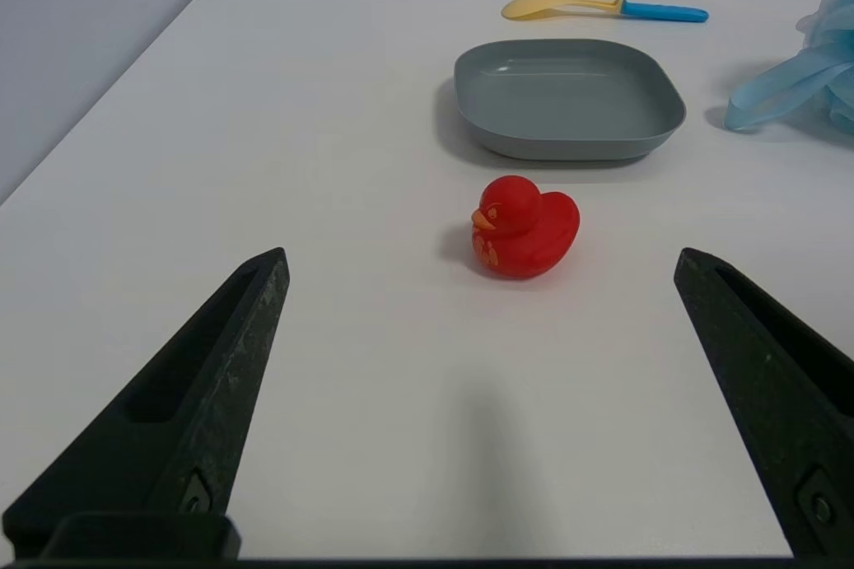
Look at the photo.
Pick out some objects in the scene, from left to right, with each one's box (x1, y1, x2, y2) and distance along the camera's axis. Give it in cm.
gray plastic bowl: [455, 40, 685, 161]; 35.2 cm
red rubber duck: [472, 175, 580, 278]; 23.3 cm

